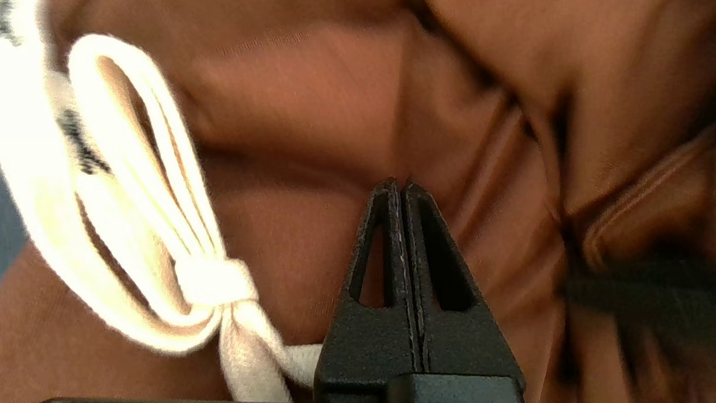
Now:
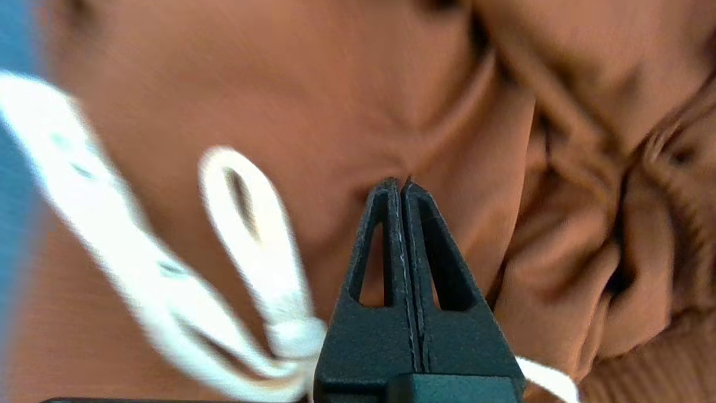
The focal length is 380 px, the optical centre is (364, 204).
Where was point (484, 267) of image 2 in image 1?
[541, 350]
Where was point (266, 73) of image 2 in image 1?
[312, 139]
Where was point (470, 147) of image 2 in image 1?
[532, 216]
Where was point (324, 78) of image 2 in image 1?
[375, 142]
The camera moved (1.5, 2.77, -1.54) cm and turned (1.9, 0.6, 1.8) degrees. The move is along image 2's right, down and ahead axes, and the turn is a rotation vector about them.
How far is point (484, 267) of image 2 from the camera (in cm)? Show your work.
Same point in image 1: (541, 350)
Lens distortion: small
Corrected for the turn = (541, 350) rotated by (-1.9, -0.6, -1.8) degrees = (543, 358)
Shift in y = 358 − 267 = 91 px
Pixels from centre = 358 − 204 = 154 px
Depth = (focal length × move down − pixels from centre × move ahead) ÷ shift = (380 × 2.77 − 154 × (-1.54)) ÷ 91 = (1052.6 − (-237.16)) ÷ 91 = 1289.76 ÷ 91 = 14.2 cm
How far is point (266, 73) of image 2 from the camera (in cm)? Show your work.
Same point in image 1: (312, 139)
Lens distortion: small
Corrected for the turn = (312, 139) rotated by (-1.9, -0.6, -1.8) degrees = (306, 154)
Shift in y = 154 − 73 = 81 px
Pixels from centre = 154 − 204 = -50 px
Depth = (focal length × move down − pixels from centre × move ahead) ÷ shift = (380 × 2.77 − (-50) × (-1.54)) ÷ 81 = (1052.6 − 77) ÷ 81 = 975.6 ÷ 81 = 12.0 cm
